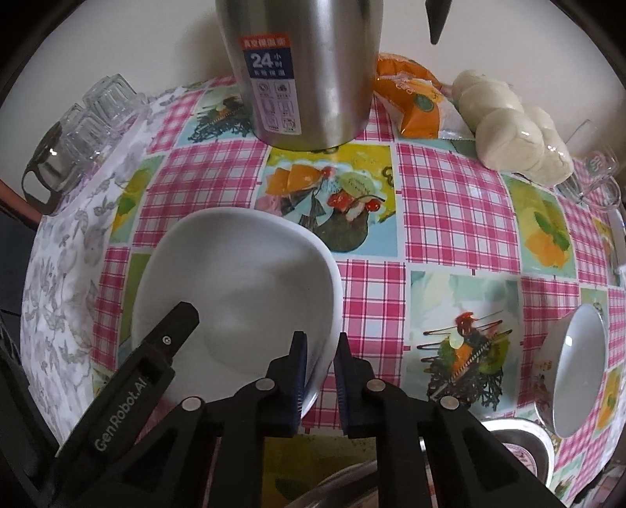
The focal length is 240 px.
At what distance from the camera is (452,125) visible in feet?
0.586

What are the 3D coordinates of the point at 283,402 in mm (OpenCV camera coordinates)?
(-11, 41, 71)

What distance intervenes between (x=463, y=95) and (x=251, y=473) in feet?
1.110

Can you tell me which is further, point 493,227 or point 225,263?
point 493,227

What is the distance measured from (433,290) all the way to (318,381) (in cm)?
11.5

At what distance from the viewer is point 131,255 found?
0.181 m

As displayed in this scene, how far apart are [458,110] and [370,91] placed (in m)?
0.121

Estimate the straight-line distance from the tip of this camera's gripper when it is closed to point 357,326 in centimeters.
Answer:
4.2

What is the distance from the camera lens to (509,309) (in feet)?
0.516

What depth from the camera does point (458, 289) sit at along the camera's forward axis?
164 mm

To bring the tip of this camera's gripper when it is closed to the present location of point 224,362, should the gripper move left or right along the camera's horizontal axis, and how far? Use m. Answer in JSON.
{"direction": "left", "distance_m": 0.065}

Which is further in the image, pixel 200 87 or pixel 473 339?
pixel 200 87

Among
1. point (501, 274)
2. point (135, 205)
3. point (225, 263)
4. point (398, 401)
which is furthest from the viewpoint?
point (135, 205)

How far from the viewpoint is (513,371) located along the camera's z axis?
0.472 ft

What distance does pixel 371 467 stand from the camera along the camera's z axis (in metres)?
0.085

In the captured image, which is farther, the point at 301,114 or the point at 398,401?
the point at 301,114

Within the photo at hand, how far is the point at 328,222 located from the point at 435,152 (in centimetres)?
13.6

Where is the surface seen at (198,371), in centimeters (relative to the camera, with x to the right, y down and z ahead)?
(-7.4, 6.0, 12.9)

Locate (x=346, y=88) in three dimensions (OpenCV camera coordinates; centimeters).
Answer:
(2.2, -14.5, 14.4)

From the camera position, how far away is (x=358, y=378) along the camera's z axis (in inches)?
3.23

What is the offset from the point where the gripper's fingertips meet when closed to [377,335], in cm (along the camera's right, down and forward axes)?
(4.1, 0.5, 3.0)

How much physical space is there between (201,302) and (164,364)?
80 millimetres

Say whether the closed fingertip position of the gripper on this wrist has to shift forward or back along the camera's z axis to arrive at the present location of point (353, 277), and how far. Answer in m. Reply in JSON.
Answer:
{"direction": "forward", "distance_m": 0.041}

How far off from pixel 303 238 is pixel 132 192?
234mm

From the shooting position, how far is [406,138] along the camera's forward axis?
0.201 m

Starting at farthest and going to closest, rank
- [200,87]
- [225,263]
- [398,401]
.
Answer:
1. [200,87]
2. [225,263]
3. [398,401]

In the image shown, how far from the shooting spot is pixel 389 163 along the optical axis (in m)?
0.195
